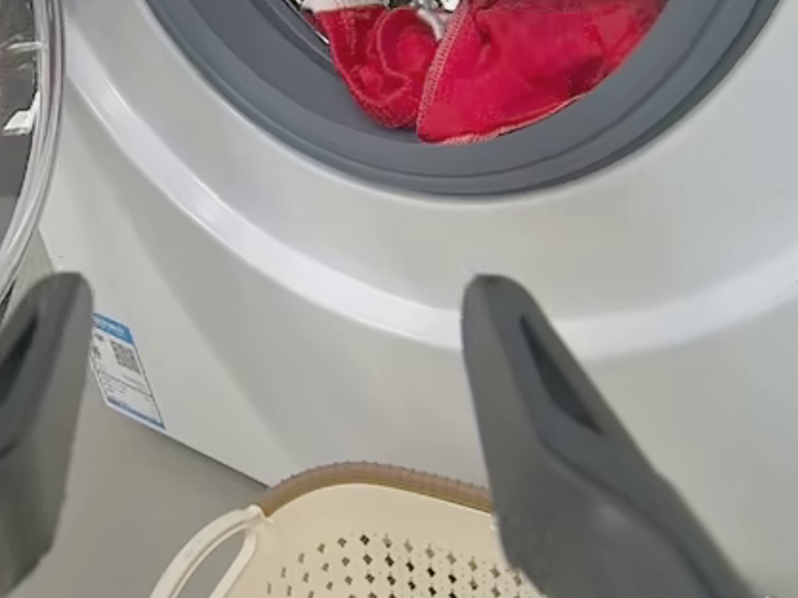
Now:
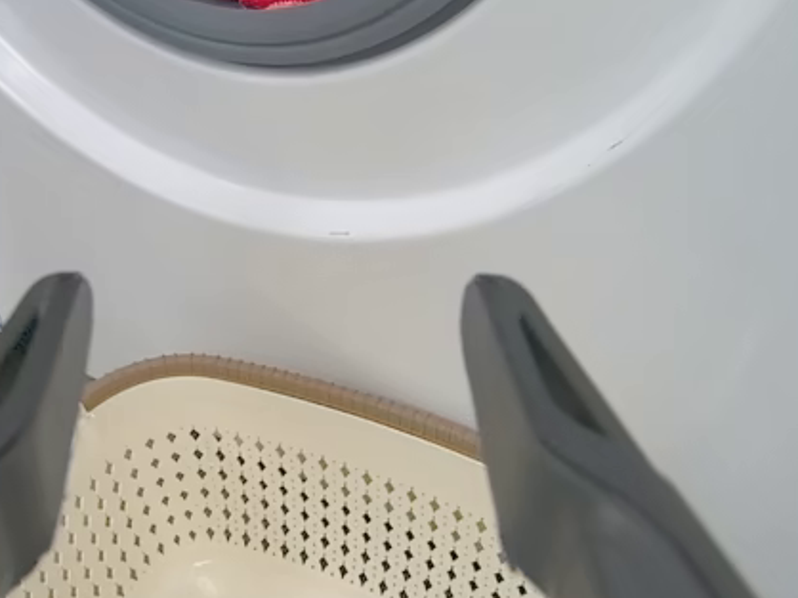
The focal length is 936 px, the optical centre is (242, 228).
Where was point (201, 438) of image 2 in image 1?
[371, 543]
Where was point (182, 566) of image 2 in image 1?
out of view
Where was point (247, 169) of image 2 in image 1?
[420, 286]
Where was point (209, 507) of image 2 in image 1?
out of view
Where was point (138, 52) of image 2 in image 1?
[315, 178]
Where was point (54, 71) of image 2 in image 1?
[231, 194]
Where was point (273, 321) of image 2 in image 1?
[444, 431]
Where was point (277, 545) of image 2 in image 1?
out of view
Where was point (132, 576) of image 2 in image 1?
out of view
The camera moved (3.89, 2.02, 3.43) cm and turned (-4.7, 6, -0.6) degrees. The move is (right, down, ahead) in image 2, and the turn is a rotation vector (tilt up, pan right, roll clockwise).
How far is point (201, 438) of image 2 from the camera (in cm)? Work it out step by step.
Same point in image 1: (371, 543)
Lens distortion: small
Corrected for the turn = (371, 543) rotated by (4.7, -6, 0.6) degrees = (267, 458)
Shift in x = 267 - 201 = 66 px
Pixels from centre = 267 - 242 = 25 px
Depth = (focal length · move right - pixels from centre · move ahead) / shift = (936 · 3.89 - 25 · 3.43) / 66 = (3641.04 - 85.75) / 66 = 3555.29 / 66 = 53.9 cm
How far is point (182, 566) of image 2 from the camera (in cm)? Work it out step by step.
Same point in image 1: out of view, so can't triangulate
Depth by eye ≈ 57.3 cm
